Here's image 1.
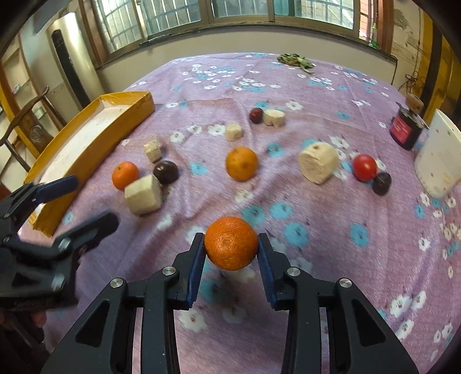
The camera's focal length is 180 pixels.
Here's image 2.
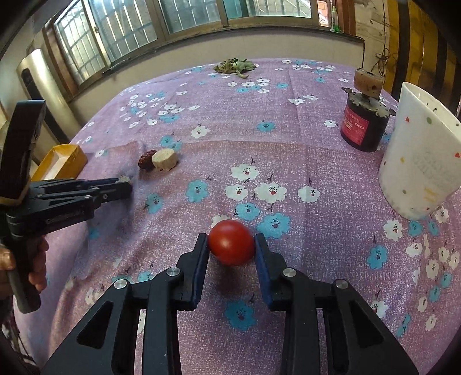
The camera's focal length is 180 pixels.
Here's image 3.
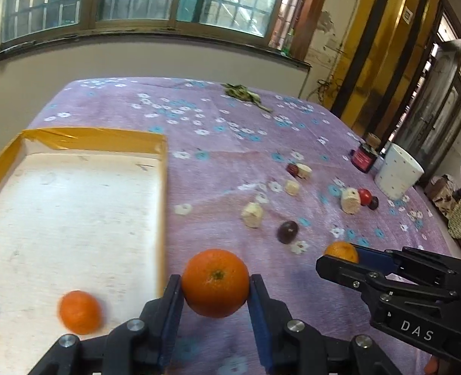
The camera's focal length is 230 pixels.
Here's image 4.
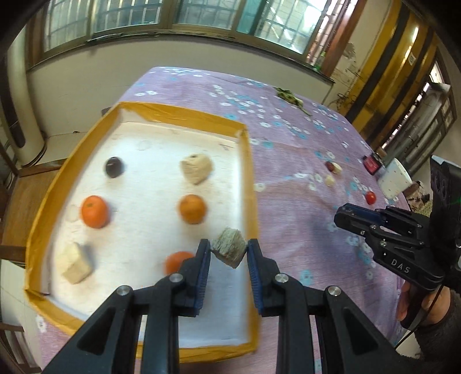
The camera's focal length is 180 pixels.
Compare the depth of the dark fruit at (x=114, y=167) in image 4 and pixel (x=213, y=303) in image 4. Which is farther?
The dark fruit at (x=114, y=167) in image 4
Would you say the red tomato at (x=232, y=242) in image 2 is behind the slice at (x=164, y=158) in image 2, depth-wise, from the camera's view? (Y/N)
N
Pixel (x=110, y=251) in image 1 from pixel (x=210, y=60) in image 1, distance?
22.5 inches
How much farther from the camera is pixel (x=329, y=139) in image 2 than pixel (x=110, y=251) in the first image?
1.4 inches
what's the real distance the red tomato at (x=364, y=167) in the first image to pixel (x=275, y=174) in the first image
3.8 inches
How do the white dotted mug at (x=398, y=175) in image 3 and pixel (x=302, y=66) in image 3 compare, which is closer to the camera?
The white dotted mug at (x=398, y=175) in image 3
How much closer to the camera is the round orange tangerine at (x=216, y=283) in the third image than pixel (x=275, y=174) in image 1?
2.8 inches
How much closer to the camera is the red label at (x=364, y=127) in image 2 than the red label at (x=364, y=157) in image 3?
13.4 inches
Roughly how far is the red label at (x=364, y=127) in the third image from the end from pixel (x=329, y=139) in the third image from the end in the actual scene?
1.9 inches
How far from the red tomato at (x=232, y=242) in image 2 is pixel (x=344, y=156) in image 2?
6.0 inches
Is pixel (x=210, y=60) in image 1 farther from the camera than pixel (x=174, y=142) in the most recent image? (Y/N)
Y
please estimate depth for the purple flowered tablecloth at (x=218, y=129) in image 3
17.0 inches
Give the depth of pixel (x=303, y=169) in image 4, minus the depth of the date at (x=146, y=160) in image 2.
4.8 inches
